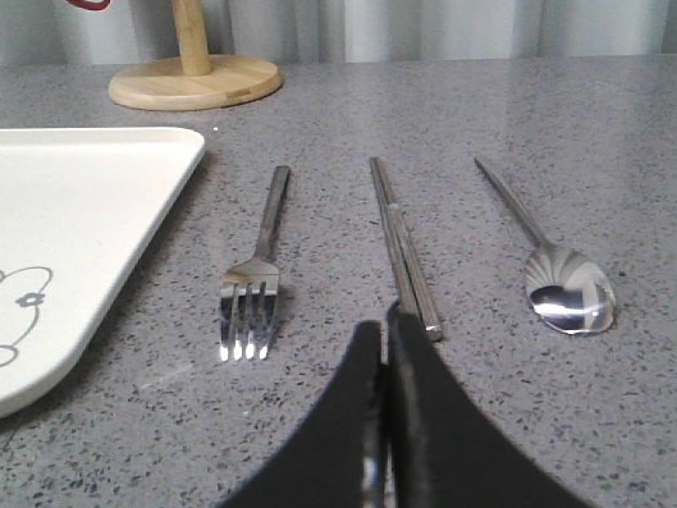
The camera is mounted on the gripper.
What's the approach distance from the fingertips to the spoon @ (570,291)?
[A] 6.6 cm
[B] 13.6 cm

[B] 13.6 cm

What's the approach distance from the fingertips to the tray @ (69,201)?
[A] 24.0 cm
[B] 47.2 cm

[A] 24.0 cm

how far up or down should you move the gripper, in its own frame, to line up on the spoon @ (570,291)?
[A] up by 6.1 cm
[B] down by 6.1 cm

[B] down by 6.1 cm

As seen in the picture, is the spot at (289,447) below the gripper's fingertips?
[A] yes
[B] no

[A] yes

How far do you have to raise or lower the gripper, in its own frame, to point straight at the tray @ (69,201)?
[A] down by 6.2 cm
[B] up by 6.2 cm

[A] down by 6.2 cm

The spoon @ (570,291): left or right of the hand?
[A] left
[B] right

[B] right

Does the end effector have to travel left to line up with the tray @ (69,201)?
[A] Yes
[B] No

[A] Yes

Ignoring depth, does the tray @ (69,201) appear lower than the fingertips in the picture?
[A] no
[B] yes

[A] no

